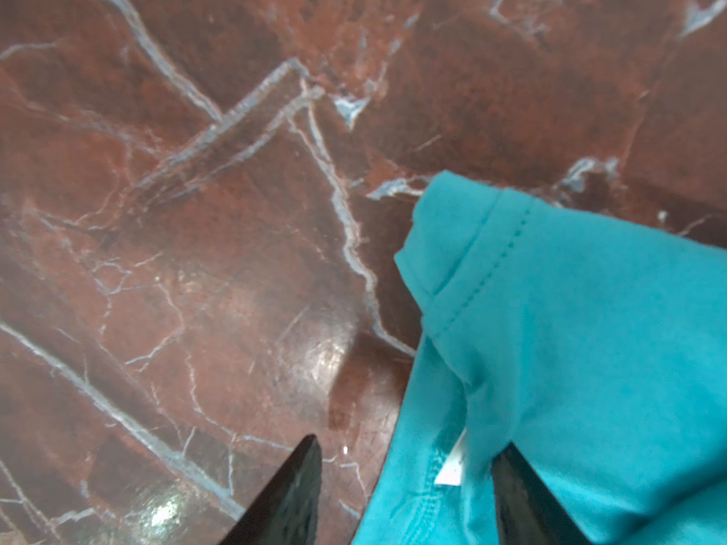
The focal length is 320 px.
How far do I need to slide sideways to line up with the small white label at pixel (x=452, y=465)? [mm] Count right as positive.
+15

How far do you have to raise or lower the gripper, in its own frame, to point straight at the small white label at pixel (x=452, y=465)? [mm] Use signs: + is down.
+4

